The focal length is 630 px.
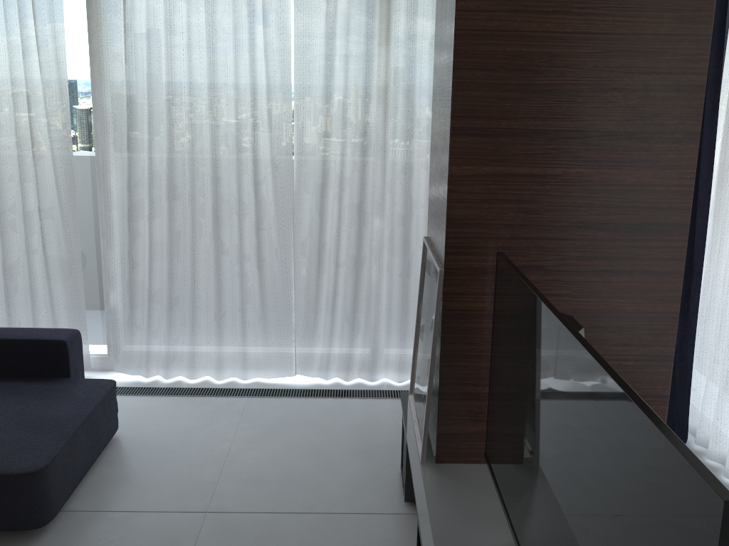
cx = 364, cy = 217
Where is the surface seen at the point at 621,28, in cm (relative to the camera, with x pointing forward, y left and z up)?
(192, -78, 58)

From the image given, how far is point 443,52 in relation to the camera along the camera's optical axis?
2142mm

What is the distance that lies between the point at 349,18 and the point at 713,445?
2905 millimetres

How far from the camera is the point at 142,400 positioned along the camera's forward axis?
365cm

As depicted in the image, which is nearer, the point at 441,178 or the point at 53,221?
the point at 441,178

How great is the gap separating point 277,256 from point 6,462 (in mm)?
1730

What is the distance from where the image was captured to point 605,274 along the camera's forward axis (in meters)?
2.07

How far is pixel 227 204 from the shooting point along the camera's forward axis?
12.2 feet

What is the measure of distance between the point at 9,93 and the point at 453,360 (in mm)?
3076

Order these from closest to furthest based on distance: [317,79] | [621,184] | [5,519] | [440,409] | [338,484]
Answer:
[621,184] < [440,409] < [5,519] < [338,484] < [317,79]

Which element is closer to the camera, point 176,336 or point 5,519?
point 5,519

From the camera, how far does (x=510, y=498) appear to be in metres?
1.74

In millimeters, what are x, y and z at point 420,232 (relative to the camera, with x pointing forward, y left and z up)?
(3787, -337, -91)

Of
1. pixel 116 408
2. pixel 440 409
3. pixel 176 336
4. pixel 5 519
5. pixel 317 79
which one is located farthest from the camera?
pixel 176 336

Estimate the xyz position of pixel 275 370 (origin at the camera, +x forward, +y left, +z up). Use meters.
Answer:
(3.91, 0.56, -0.96)

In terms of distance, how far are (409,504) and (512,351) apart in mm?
1366

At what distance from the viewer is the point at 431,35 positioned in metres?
3.54

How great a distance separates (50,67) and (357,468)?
2.79 meters

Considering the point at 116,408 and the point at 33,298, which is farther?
the point at 33,298

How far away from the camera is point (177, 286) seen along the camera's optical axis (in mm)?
3794

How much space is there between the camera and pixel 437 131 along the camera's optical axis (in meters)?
2.28

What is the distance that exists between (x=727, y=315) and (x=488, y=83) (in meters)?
1.97

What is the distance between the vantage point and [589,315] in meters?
2.09
